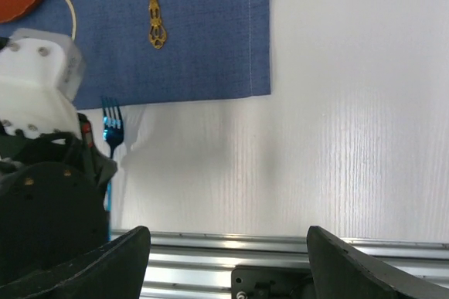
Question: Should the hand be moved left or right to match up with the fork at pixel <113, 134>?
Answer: left

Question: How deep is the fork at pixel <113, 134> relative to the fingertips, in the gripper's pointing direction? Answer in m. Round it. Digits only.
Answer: 0.20

